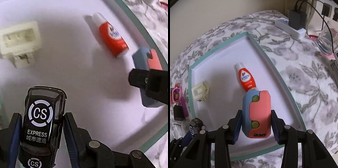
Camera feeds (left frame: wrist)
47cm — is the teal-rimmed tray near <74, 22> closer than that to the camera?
Yes

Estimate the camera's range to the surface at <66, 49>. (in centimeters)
About 19.3cm from the camera.

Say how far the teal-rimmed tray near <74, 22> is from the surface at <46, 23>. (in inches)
Best guess: 1.7in.

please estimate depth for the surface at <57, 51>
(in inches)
Maybe 7.4in.

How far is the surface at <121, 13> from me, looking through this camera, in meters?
I'd say 0.234m.

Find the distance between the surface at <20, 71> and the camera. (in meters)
It's about 0.167m away.

